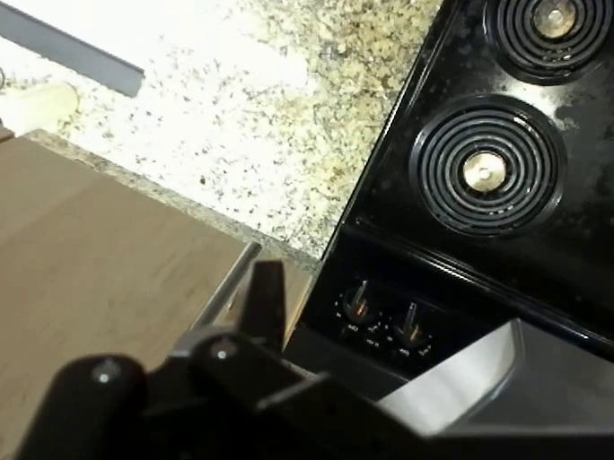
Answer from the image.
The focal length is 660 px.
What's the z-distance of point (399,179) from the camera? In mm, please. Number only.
1020
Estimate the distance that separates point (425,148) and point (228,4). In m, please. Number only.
0.379
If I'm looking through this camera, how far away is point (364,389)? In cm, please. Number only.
84.6
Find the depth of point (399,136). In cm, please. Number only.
99.7
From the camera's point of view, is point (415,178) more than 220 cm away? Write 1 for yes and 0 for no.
0
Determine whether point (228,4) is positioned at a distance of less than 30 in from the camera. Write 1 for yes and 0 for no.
0
